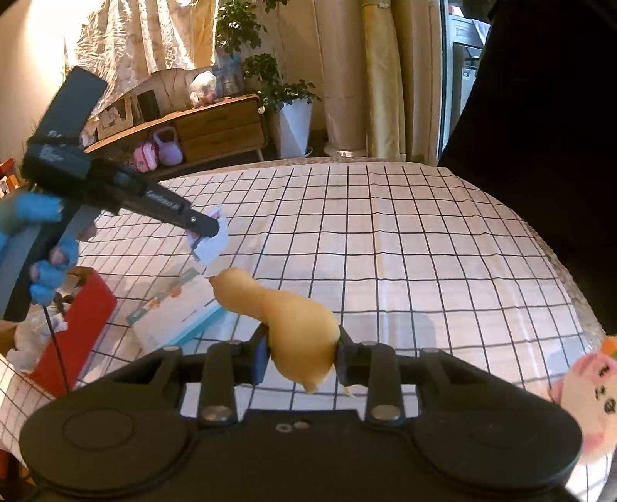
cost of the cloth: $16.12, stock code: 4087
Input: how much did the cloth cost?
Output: $16.12
Input: What distance separates the soft yellow pear-shaped toy located at (293, 324) from the small flat white packet located at (211, 244)? Reply in plain English.
Output: The direct distance between the soft yellow pear-shaped toy located at (293, 324) and the small flat white packet located at (211, 244) works out to 0.189 m.
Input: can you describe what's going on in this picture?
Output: a black gripper in the foreground is holding a soft yellow object over a table with a white and black checked cloth. on the left, a blue-gloved hand holds another black gripper with a small pale item at its tip. behind the table there's a wooden sideboard, a potted plant and some curtains.
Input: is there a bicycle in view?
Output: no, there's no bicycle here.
Input: How far away does the small flat white packet located at (211, 244) sit from the point where this was shot? Reply in plain English.
Output: In camera coordinates, the small flat white packet located at (211, 244) has a depth of 0.279 m.
Input: Given point (449, 255) and the wooden sideboard located at (220, 127), return the one closer to the camera. Reply in plain English.
Output: For point (449, 255) versus the wooden sideboard located at (220, 127), closer to the camera is point (449, 255).
Input: Is it the soft yellow pear-shaped toy located at (293, 324) or point (154, 105) that's farther from the camera? Reply in plain English.
Output: Depth comparison of the soft yellow pear-shaped toy located at (293, 324) and point (154, 105): the farther is point (154, 105).
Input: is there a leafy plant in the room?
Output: yes, there's a green one in a white pot at the back.
